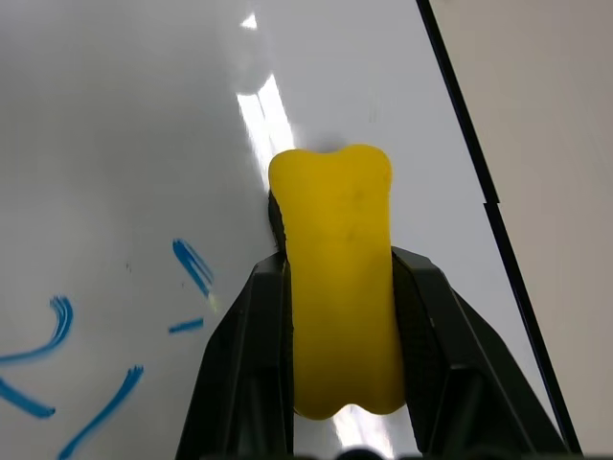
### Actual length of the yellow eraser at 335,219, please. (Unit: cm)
I'd guess 5.8 cm.

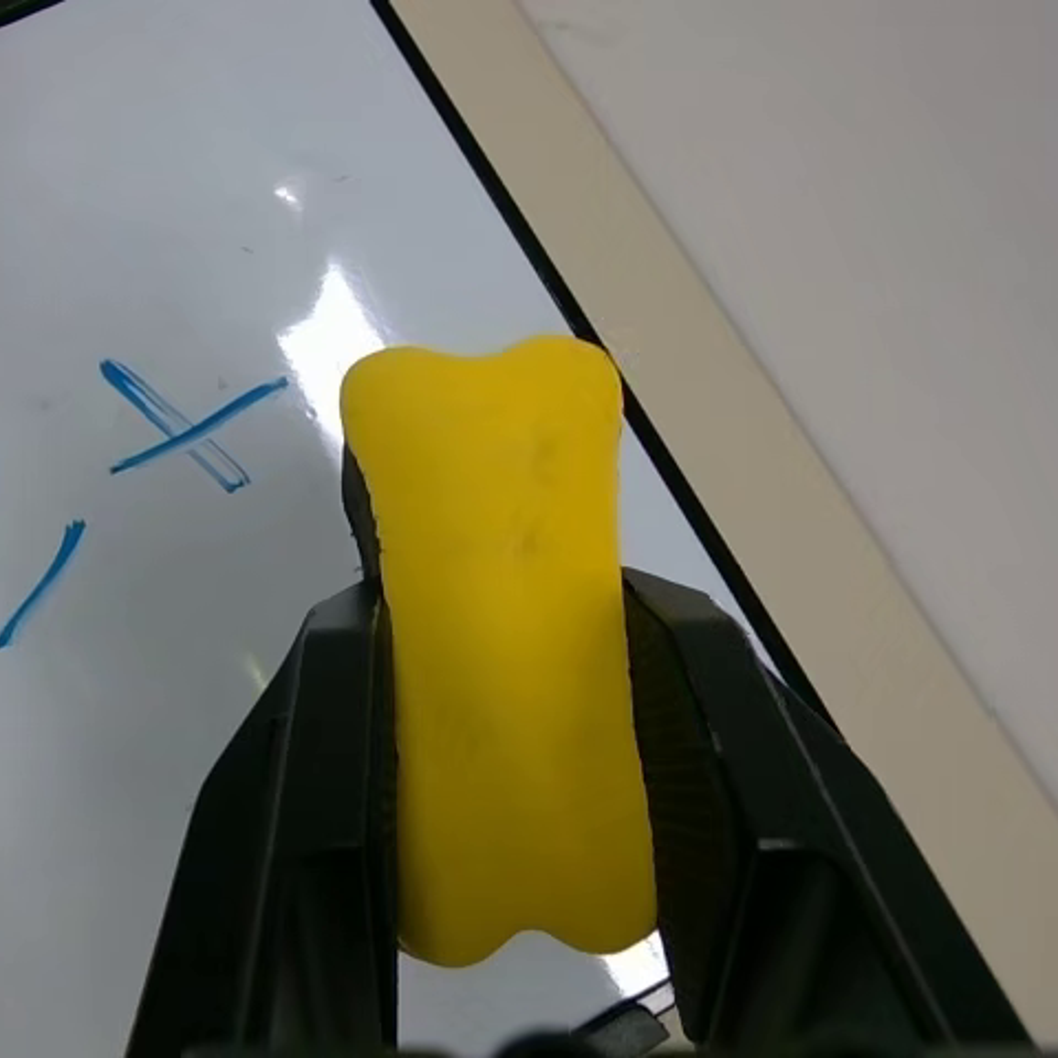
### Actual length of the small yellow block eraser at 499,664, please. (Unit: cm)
I'd guess 5.8 cm.

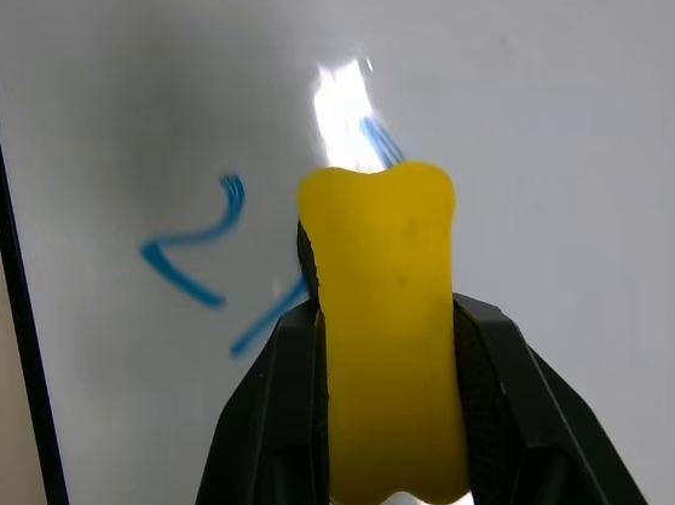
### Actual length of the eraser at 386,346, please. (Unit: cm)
I'd guess 5.8 cm.

